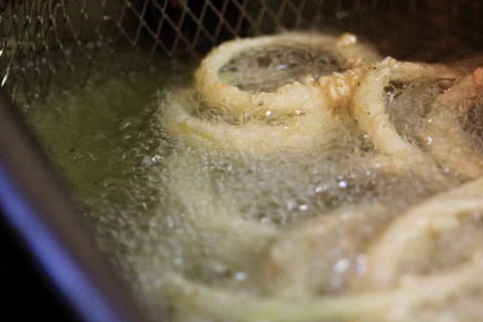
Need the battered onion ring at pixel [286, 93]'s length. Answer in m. around 0.078 m
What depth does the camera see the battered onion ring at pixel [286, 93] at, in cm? around 41.8 cm
